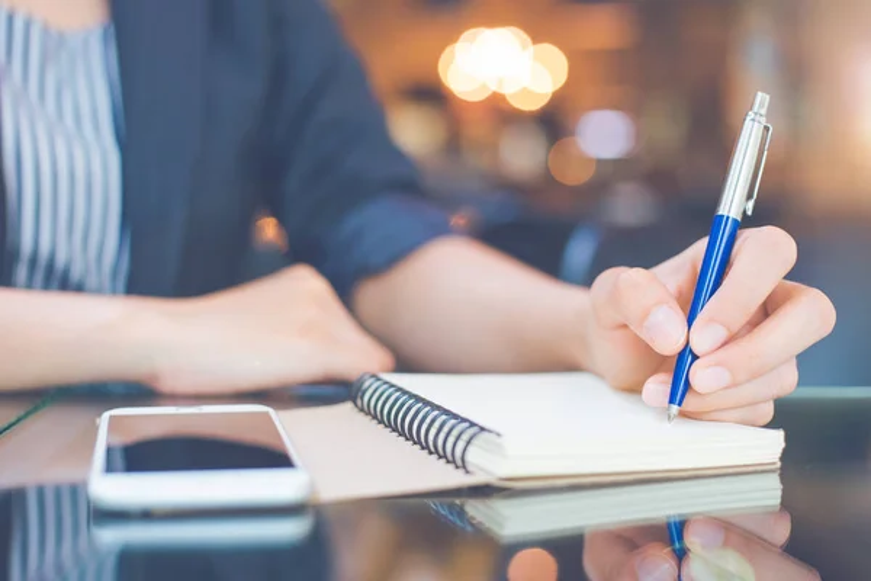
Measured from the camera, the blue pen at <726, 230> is 63.4 cm away.
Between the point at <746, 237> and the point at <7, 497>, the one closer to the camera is the point at <7, 497>.
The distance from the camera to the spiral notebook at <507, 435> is 56.5 cm.
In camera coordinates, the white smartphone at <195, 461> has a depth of 55.7 cm.
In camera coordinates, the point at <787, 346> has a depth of 63.2 cm.
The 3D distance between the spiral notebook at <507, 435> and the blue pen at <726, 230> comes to 13.1 cm.
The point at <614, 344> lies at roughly 69.4 cm from the camera.
